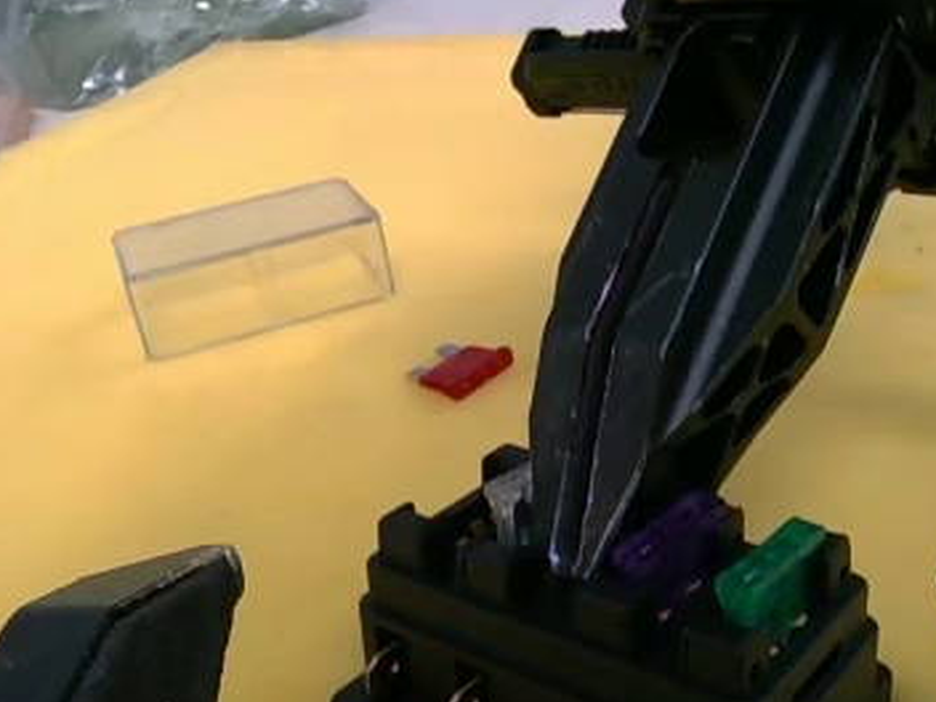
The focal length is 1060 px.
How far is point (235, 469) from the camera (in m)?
0.221
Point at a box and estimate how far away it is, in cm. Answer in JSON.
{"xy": [620, 690], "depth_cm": 12.5}
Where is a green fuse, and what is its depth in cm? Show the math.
Position in the image: (772, 575)
Edge pixels: (756, 548), (808, 612)
Span in the image = √((808 − 756)² + (612 − 548)²) = 82 px
Physical span ≈ 1.0 cm
Distance from the camera = focal length × physical span ÷ span in the image = 1060 × 1.0 ÷ 82 = 12.9 cm
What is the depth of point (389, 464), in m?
0.215
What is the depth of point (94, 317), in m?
0.296
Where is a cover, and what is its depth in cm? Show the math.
Position in the image: (253, 264)
Edge pixels: (129, 298), (384, 234)
Span in the image = √((384 − 129)² + (298 − 234)²) = 263 px
Physical span ≈ 7.3 cm
Distance from the camera = focal length × physical span ÷ span in the image = 1060 × 7.3 ÷ 263 = 29.4 cm
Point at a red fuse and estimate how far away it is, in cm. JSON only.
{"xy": [461, 368], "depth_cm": 23.7}
